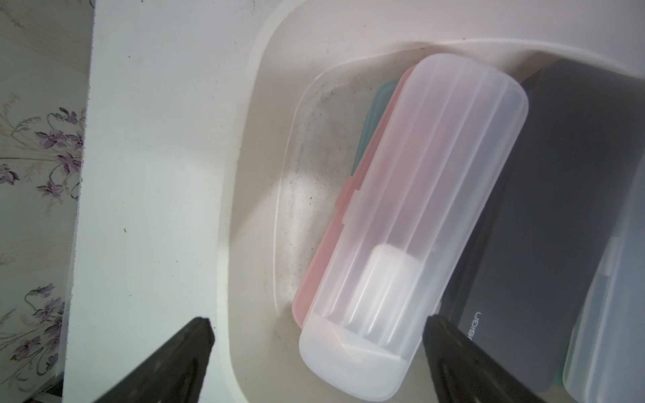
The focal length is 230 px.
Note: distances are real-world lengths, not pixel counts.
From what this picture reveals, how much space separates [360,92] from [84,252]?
0.328m

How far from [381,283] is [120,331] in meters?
0.284

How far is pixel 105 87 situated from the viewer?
0.234m

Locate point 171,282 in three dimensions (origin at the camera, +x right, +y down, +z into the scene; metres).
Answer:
(-0.154, 0.082, 0.234)

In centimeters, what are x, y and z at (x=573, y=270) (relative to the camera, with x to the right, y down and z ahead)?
(16.4, 4.4, 14.6)

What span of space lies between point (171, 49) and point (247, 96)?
0.524ft

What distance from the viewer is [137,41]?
0.229 m

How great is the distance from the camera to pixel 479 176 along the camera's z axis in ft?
0.464

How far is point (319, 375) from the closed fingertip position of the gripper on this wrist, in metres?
0.083

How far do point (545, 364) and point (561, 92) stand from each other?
0.166 metres

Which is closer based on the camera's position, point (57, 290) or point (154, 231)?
point (154, 231)

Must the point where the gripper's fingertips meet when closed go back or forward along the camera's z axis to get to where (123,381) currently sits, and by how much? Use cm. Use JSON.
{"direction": "back", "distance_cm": 3.2}

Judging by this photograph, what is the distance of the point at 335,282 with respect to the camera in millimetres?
154

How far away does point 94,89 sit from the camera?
0.236 metres

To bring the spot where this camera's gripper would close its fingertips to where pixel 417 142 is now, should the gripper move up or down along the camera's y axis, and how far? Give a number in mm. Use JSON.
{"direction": "up", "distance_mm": 85}

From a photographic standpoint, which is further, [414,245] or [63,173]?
[63,173]

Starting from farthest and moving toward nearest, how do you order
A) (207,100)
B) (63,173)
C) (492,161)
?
1. (63,173)
2. (207,100)
3. (492,161)

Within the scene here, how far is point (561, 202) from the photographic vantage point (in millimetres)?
146

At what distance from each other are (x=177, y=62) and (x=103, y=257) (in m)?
0.207

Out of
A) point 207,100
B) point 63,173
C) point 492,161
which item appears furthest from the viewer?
point 63,173

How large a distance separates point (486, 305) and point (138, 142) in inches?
13.08

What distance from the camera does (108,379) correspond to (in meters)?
0.246

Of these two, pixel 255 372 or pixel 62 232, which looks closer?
pixel 255 372

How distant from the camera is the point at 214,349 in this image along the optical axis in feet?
0.753

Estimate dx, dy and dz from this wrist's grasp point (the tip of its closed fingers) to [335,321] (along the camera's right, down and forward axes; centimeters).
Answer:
(1.0, 2.7, 5.7)

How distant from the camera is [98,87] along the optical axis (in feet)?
0.771

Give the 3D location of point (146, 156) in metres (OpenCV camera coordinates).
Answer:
(-0.178, -0.041, 0.232)
